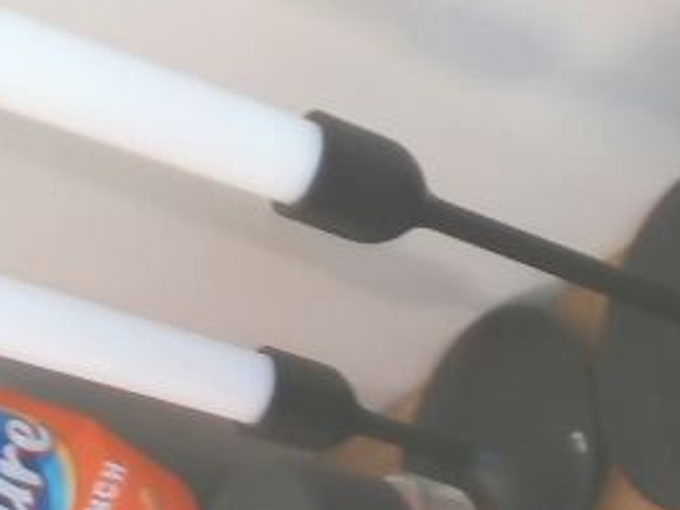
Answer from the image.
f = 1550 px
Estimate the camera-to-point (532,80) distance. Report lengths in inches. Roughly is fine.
~17 inches.
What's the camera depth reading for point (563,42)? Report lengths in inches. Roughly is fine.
~17 inches.
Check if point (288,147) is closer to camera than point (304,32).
Yes.
